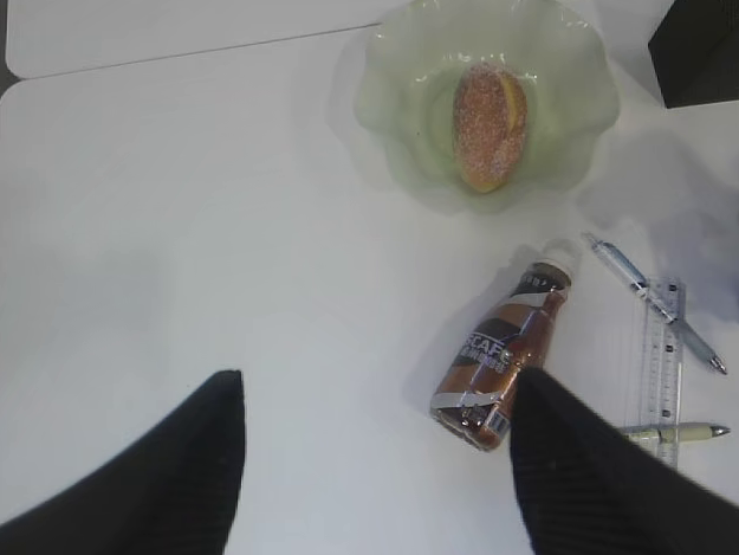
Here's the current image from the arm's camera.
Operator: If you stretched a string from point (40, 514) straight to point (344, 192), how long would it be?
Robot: 0.47 meters
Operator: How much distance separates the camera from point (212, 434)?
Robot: 0.10 meters
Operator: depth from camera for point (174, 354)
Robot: 0.50 meters
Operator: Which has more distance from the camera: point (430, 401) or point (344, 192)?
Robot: point (344, 192)
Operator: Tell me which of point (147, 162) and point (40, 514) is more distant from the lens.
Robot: point (147, 162)
